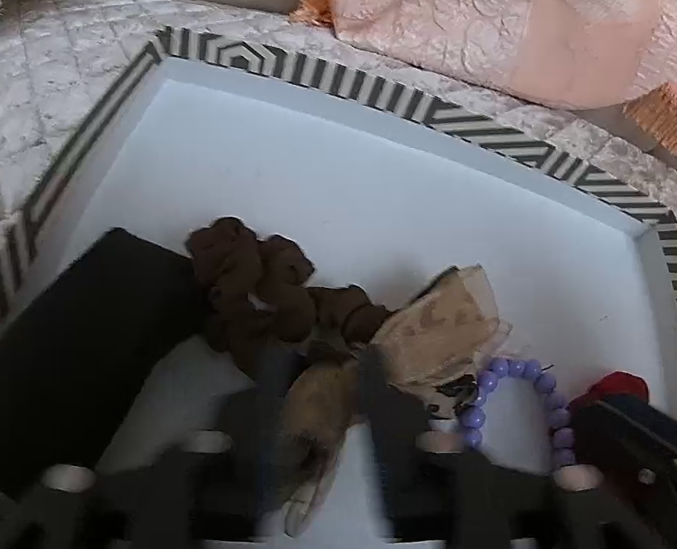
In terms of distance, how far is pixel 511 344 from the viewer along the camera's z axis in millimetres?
193

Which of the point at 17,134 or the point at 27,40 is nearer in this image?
the point at 17,134

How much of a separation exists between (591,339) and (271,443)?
19.4 centimetres

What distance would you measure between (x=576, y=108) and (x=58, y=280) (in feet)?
1.227

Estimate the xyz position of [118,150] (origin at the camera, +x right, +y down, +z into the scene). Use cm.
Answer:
(-10.3, -5.7, 18.6)

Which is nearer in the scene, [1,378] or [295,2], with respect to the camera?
[1,378]

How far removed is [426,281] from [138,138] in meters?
0.152

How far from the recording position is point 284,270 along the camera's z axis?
0.506ft

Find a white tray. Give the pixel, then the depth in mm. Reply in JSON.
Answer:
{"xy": [397, 184], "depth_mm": 222}

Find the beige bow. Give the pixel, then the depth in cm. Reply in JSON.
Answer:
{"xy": [426, 337], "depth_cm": 14.7}

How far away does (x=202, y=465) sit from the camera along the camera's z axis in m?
0.073

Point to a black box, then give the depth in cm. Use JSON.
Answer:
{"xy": [70, 352], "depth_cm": 11.2}

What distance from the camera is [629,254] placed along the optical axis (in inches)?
9.99

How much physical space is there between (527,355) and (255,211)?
140 mm

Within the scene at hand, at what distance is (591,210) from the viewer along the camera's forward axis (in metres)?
0.253

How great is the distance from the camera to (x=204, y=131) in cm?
20.7

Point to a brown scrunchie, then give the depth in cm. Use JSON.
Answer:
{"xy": [252, 293], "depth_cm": 14.7}

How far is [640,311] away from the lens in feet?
0.760

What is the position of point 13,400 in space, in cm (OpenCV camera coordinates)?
(-8.8, 3.6, 9.6)

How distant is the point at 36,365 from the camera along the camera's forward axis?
10.4 cm
